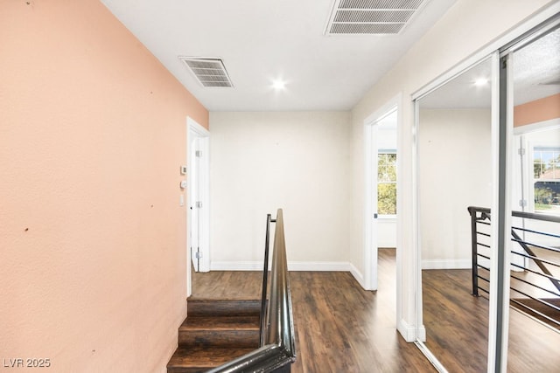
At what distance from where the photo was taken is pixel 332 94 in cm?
326

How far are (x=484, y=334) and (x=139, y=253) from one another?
239 centimetres

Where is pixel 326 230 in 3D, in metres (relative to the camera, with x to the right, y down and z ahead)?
(0.77, 0.72, 4.10)

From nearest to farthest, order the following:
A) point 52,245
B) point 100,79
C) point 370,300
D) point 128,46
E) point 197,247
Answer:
point 52,245
point 100,79
point 128,46
point 370,300
point 197,247

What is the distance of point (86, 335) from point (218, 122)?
326 cm

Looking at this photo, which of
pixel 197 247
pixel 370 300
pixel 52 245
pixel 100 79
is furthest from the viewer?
pixel 197 247

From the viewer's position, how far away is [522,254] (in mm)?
1278

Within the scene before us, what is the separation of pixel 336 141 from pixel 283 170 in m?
0.99

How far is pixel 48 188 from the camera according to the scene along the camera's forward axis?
1.14 metres

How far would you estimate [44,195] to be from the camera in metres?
1.12

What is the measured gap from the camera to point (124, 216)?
1.73 m

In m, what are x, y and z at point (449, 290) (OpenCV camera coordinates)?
(1.26, 0.78, 1.85)

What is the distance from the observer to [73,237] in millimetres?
1285

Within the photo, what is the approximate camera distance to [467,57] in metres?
1.52

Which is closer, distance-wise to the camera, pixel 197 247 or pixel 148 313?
pixel 148 313

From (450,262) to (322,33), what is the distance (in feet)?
6.45

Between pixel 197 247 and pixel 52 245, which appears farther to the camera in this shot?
pixel 197 247

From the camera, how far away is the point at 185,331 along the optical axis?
2.66 metres

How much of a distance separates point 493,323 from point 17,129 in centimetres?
252

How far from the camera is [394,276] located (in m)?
3.88

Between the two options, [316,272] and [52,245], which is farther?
[316,272]

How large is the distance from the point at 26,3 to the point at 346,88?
278 centimetres

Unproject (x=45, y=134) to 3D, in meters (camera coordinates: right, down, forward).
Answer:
(-1.07, -0.24, 1.13)
